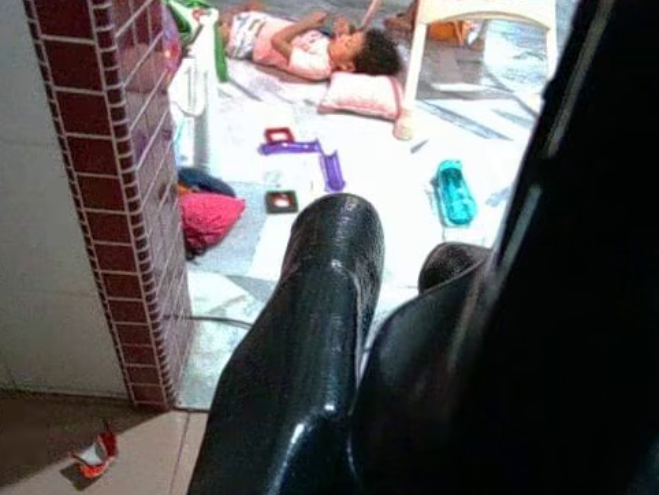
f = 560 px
Which one's nearer, the point at [44, 360] or the point at [302, 246]? Answer: Looks like the point at [302, 246].
is the camera less than 10cm away from the point at [484, 312]
True or false? Answer: True.
is the camera less than 49cm away from the point at [93, 268]
True or false? Answer: False.
Estimate depth: the point at [25, 163]. Answer: That's 61.6cm.
In this photo, does the point at [272, 34] lie less than 320cm from the point the shot was taken from? True or false? Answer: True.
In the actual world, the point at [302, 246] is how far from the point at [272, 34]? Answer: That's roughly 182.4cm.
How far into the scene is the point at [189, 104], counting from the camera? Answer: Somewhere near 101.8cm.
